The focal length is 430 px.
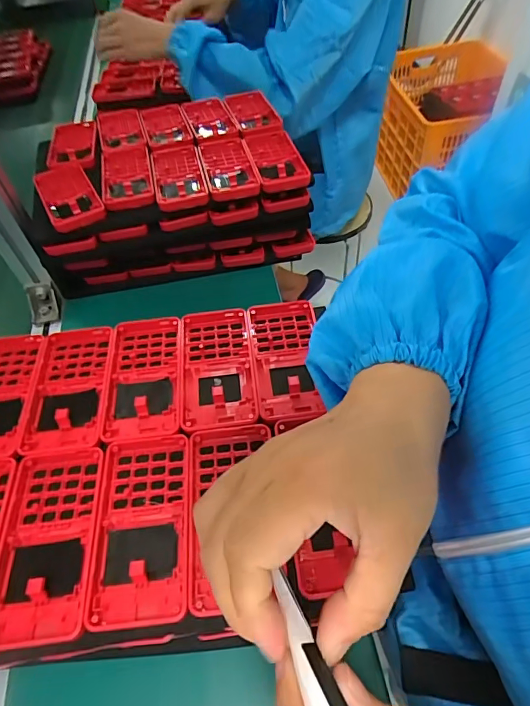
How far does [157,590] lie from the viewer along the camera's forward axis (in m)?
0.27

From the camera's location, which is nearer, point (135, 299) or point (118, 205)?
point (118, 205)

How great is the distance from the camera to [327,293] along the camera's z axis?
59.34 inches

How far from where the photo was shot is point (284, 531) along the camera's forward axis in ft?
0.50

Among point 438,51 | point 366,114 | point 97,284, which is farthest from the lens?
point 438,51

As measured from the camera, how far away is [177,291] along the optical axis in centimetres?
63.8

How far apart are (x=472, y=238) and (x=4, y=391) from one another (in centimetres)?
38.2

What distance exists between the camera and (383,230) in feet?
1.01

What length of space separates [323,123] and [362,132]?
0.12 m

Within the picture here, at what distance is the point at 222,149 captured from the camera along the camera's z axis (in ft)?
1.92

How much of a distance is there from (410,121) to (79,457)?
1.69m

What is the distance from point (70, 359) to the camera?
0.40 m

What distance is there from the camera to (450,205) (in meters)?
0.27

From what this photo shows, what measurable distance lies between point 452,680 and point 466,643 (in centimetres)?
2.6

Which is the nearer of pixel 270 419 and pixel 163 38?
pixel 270 419

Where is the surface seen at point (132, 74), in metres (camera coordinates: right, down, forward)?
(-0.288, -0.607, 0.939)

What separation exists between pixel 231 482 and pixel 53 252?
0.46m

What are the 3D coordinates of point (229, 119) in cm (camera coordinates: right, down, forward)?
(-5.3, -34.8, 64.1)

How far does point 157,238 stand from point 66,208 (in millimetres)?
112

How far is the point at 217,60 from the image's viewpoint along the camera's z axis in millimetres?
732

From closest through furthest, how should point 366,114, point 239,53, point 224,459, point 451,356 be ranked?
point 451,356
point 224,459
point 239,53
point 366,114

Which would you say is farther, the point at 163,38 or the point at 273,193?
the point at 163,38

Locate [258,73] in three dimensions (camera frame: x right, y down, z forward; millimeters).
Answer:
(-11, -493, 761)
